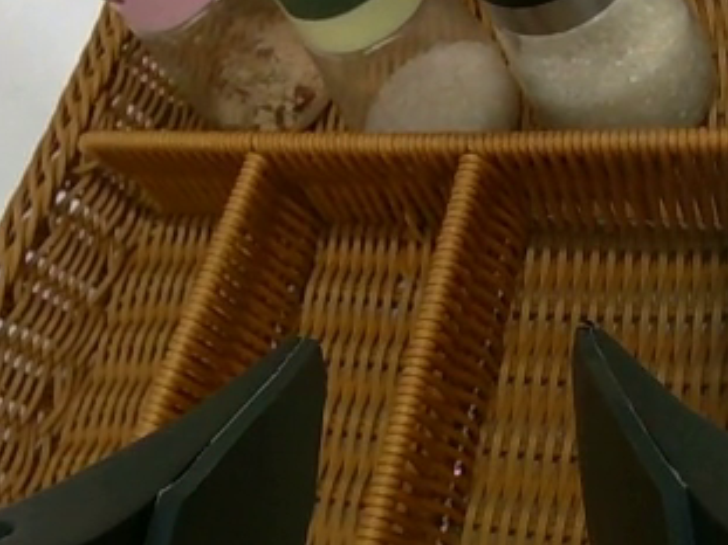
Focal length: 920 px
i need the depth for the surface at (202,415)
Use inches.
4.4 inches.
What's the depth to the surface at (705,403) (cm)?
26.7 centimeters.
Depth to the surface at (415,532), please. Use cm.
25.9 centimeters.
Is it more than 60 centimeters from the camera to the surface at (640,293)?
No.
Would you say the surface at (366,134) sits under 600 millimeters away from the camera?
Yes.
